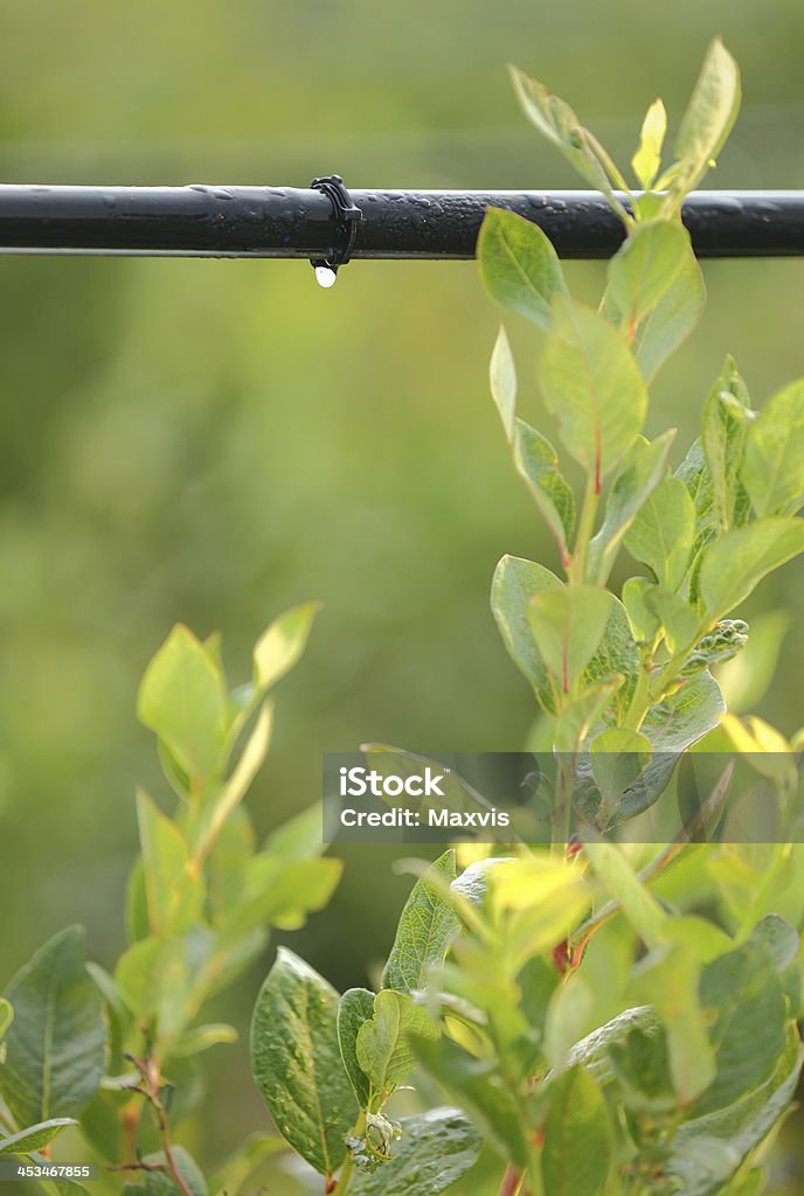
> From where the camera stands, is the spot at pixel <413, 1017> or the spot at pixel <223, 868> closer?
spot at pixel <413, 1017>
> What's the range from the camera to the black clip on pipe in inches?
19.8
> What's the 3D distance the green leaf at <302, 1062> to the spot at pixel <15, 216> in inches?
8.2
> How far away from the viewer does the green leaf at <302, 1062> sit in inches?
16.7
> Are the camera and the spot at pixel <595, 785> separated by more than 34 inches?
no
